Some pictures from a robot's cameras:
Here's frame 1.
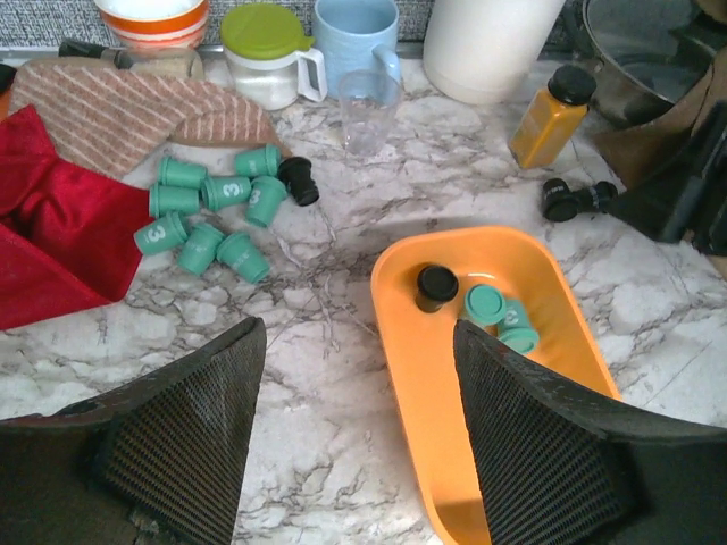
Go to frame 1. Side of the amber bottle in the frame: right.
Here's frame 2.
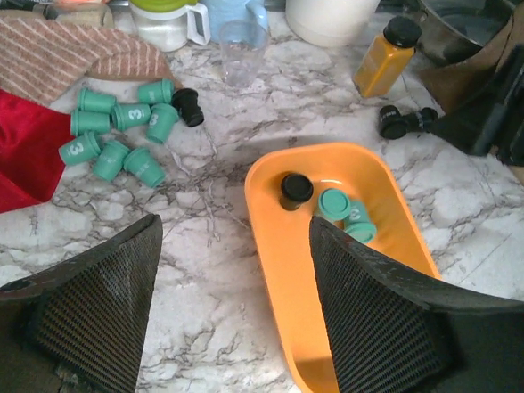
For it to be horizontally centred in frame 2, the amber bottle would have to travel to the left.
